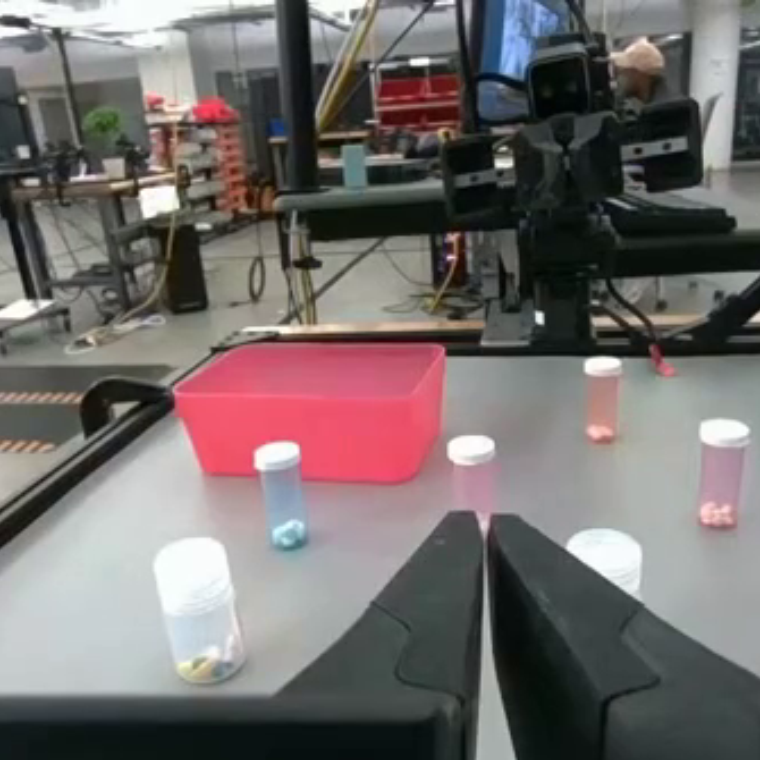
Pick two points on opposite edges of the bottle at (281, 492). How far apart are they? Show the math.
True size ≈ 7.7 cm
Edge pixels: (276, 442), (287, 548)
Apparent size = √((287 - 276)² + (548 - 442)²) = 107 px
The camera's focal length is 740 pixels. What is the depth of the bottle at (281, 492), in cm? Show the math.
Distance from the camera = focal length · true size / apparent size = 740 · 7.7 / 107 = 53.3 cm
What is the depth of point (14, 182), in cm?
348.7
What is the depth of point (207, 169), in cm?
433.4
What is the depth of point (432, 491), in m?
0.593
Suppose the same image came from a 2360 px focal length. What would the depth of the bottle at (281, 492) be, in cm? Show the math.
Distance from the camera = focal length · true size / apparent size = 2360 · 7.7 / 107 = 169.8 cm
